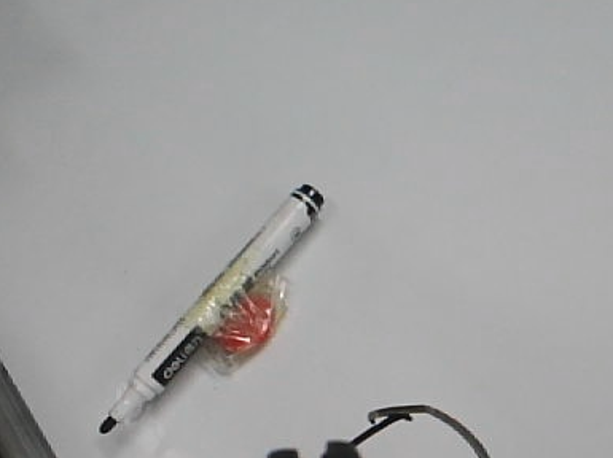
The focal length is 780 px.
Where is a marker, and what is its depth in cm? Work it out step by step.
Pixel: (292, 220)
Edges: (101, 432), (316, 191)
Size in pixels = √((316 - 101)² + (432 - 191)²) = 323 px
Physical size ≈ 14.0 cm
Distance = focal length · physical size / size in pixels = 780 · 14.0 / 323 = 33.8 cm
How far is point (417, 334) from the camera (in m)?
0.327
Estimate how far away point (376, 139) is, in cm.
37.7
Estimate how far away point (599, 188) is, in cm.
33.0
